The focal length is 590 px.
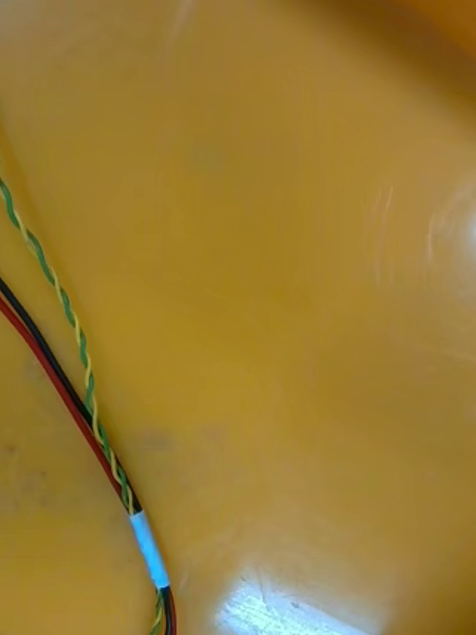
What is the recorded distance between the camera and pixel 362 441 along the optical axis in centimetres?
15.2

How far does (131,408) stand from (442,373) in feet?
0.258

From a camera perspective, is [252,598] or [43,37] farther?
[252,598]

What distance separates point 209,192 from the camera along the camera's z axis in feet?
0.442

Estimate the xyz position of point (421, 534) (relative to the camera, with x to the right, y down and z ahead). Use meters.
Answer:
(0.051, 0.061, 0.161)

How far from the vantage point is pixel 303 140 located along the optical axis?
13.3cm

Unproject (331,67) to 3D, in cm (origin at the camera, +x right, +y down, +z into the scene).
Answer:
(1.9, -5.2, 12.9)

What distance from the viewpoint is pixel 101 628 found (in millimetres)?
166

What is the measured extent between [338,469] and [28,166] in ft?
0.350

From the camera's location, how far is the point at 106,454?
5.89 inches

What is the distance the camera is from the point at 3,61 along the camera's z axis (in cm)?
12.6

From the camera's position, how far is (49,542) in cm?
15.7

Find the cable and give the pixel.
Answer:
[149,549]

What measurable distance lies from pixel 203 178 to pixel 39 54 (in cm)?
4.3

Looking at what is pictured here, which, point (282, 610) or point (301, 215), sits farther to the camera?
point (282, 610)

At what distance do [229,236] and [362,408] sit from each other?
55mm

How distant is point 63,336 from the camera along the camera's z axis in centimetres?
14.2
